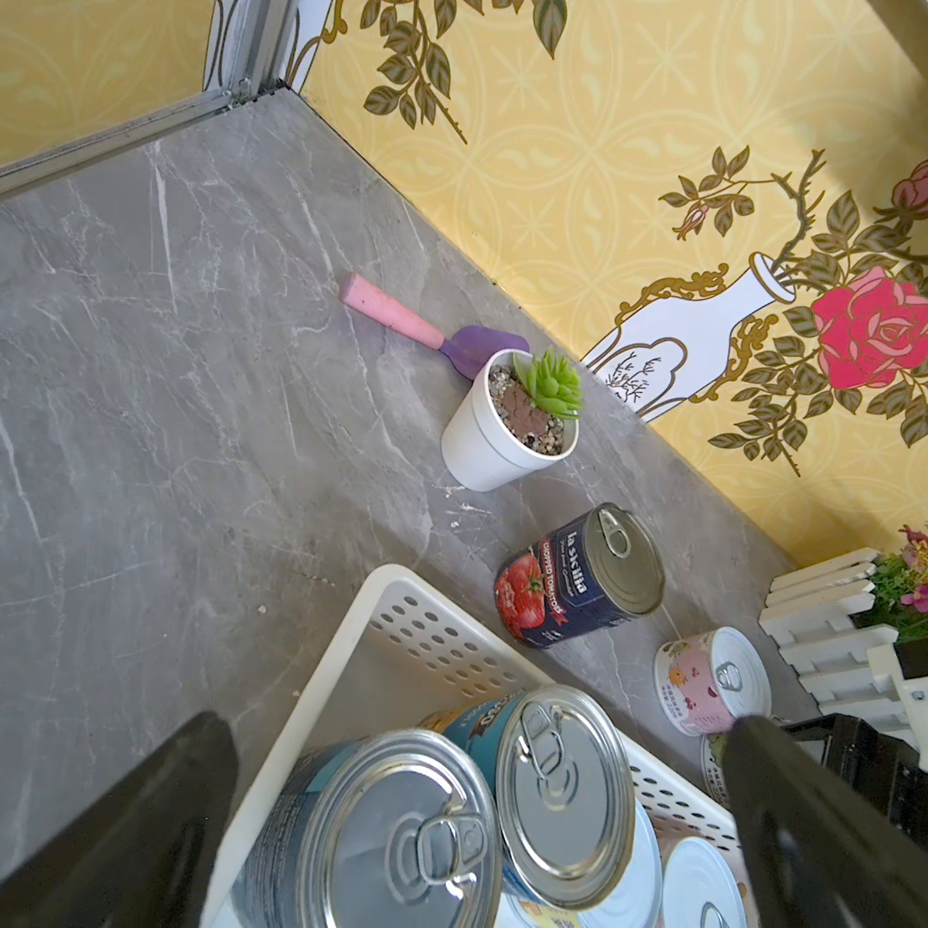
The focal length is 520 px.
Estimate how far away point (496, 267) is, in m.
0.609
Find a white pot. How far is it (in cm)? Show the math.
Location: (490, 458)
Edge pixels: (471, 387), (533, 471)
Apparent size = √((533 − 471)² + (471 − 387)²) = 104 px
Actual size ≈ 7.6 cm
Distance = focal length × actual size / apparent size = 520 × 7.6 / 104 = 38.0 cm
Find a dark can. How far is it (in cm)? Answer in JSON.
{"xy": [583, 581], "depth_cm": 33.4}
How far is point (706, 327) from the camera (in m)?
0.584
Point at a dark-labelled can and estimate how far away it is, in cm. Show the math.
Location: (377, 848)
Edge pixels: (264, 828), (498, 828)
Apparent size = 498 − 264 = 234 px
Actual size ≈ 9.5 cm
Distance = focal length × actual size / apparent size = 520 × 9.5 / 234 = 21.1 cm
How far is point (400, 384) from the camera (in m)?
0.453
